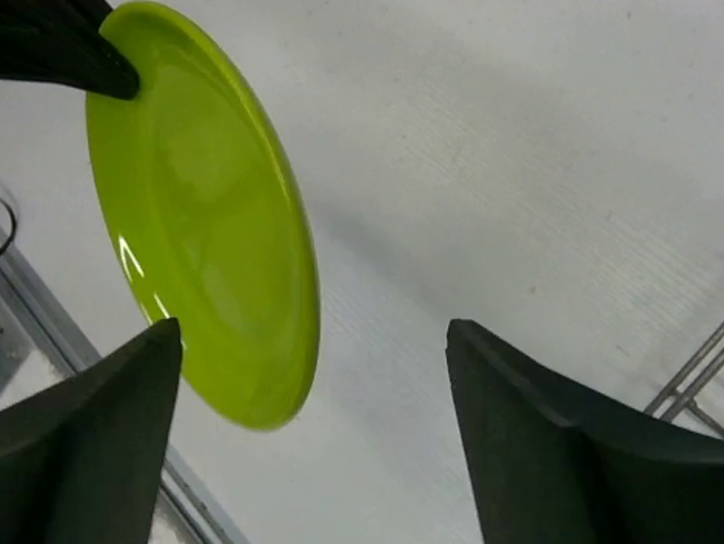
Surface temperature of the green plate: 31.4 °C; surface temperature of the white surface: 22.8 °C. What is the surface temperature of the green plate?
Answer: 31.4 °C
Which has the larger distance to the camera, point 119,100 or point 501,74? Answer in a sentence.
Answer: Point 501,74 sits farther back.
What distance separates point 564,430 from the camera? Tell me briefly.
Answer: Around 8 cm.
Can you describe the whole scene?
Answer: A glossy yellow-green plate is tilted on the left side, with something black touching its upper edge. Two dark gripper fingers come in from the bottom corners over a pale, slightly marked surface. Metal wires show at the right edge, and a grey metallic strip runs along the lower left.
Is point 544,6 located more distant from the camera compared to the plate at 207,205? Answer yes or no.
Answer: Yes
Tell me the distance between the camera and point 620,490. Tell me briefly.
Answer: Approximately 7 cm.
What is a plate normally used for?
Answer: It is used for holding or serving food.
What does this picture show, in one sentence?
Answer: A shiny green plate is held tilted above a whitish surface, with dark gripper fingers at the bottom of the view and a bit of metal wire at the right edge.
